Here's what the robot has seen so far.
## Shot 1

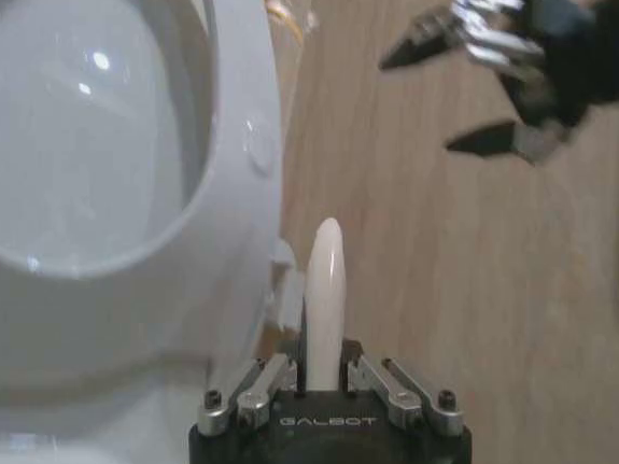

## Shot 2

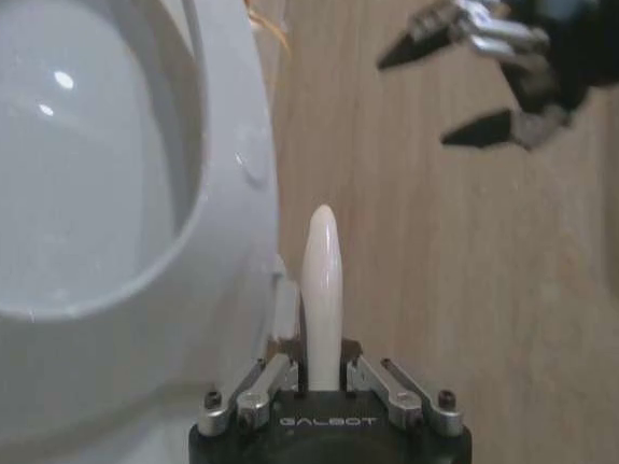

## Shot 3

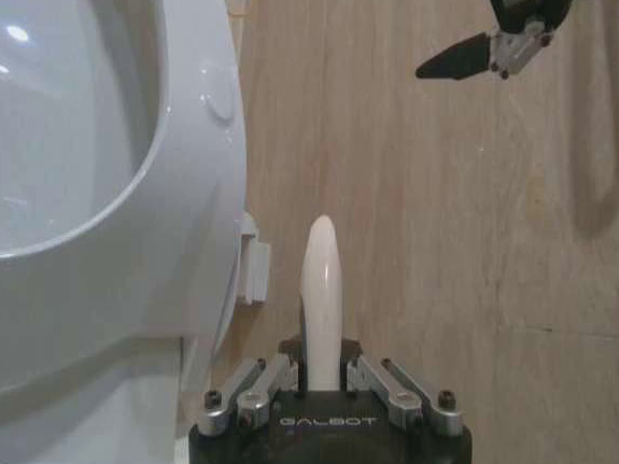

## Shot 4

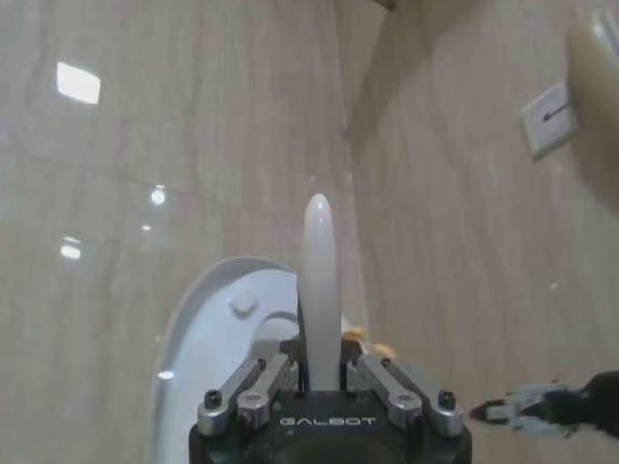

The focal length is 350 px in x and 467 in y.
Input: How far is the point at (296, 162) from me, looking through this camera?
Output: 45.2 inches.
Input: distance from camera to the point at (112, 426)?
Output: 25.1 inches.
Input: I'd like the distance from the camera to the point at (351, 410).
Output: 4.9 inches.
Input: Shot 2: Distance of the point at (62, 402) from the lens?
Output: 9.4 inches.
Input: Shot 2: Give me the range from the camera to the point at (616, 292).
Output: 16.4 inches.
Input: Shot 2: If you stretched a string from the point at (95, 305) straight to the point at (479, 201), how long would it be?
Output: 20.0 inches.
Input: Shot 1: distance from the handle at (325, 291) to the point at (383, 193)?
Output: 20.1 inches.
